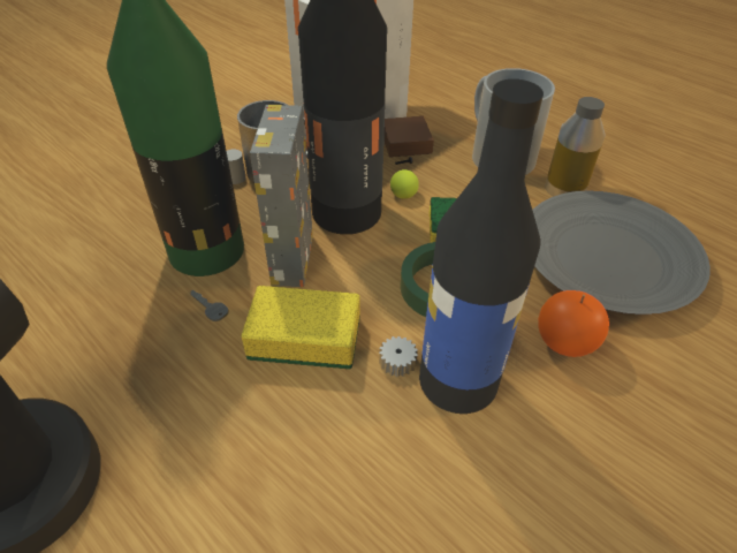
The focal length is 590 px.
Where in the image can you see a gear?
(397, 356)

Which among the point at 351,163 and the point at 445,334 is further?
the point at 351,163

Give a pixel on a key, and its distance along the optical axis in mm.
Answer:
(211, 308), 623 mm

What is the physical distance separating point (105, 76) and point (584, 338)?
2.862ft

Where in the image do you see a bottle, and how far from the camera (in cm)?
(577, 149), 70.7 cm

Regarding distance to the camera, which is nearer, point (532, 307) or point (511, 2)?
point (532, 307)

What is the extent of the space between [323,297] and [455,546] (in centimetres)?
25.6

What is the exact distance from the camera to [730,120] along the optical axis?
90.5 cm

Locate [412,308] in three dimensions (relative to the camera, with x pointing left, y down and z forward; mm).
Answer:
(-47, 34, 627)

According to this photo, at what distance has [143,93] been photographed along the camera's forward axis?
50.1cm

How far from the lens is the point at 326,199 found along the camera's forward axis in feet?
2.235

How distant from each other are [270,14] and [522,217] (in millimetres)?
962

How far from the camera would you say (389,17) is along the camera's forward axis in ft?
2.491

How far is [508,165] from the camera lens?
0.371m

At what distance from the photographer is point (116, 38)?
492mm

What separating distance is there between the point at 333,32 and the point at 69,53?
0.728m

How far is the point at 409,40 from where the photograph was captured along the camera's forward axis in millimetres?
809

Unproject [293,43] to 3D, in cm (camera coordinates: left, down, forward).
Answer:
(9.4, -29.2, 73.4)

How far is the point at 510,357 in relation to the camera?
0.585 meters

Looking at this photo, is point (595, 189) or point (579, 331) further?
point (595, 189)
